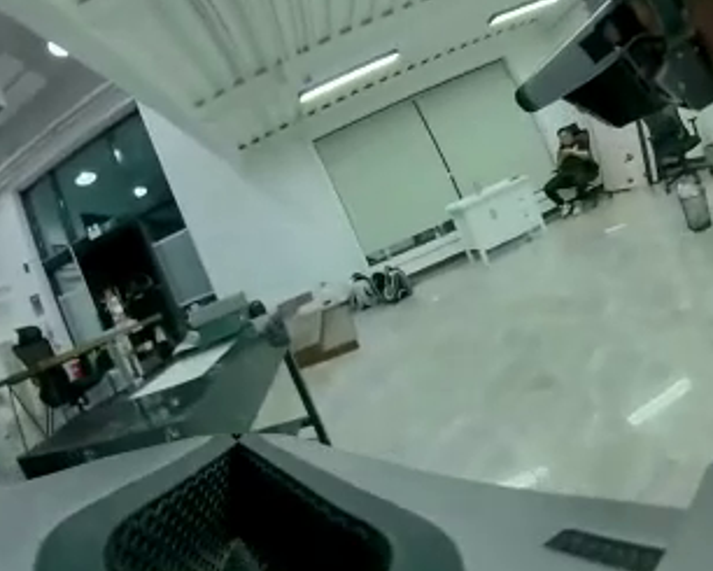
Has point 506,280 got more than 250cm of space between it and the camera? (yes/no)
Yes
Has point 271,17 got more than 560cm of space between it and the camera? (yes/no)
No
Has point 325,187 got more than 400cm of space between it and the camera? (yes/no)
Yes
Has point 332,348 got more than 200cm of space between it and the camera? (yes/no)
Yes
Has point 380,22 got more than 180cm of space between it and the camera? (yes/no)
Yes
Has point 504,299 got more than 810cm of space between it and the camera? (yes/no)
No
